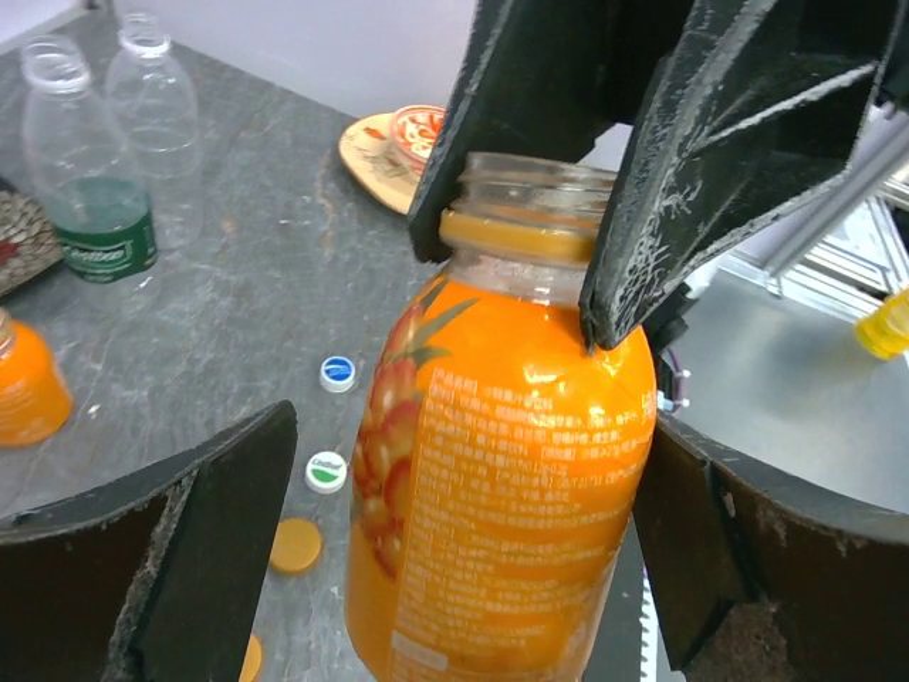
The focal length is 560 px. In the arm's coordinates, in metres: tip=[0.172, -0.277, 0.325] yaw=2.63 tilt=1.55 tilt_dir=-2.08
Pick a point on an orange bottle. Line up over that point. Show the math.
Orange bottle: pixel (36, 401)
Where the gripper would land: (456, 412)
Offset right in the picture ~ -0.232 m
Offset up in the picture ~ 0.122 m
Picture right, in the arm's axes = (cos(yaw), sin(yaw)) = (cos(2.63), sin(2.63)) = (-0.872, 0.490)
Picture up, in the arm's axes = (-sin(yaw), cos(yaw)) = (-0.490, -0.872)
Move = offset right * picture right + offset up * picture up = -0.232 * (-0.872, 0.490) + 0.122 * (-0.490, -0.872) = (0.143, -0.220) m
New position = tip + move = (0.172, -0.277) + (0.143, -0.220) = (0.315, -0.497) m
Length of the move = sqrt(0.143**2 + (-0.220)**2) = 0.262 m
Lined up before the move (within 0.02 m)? 0.262 >= 0.02, so no
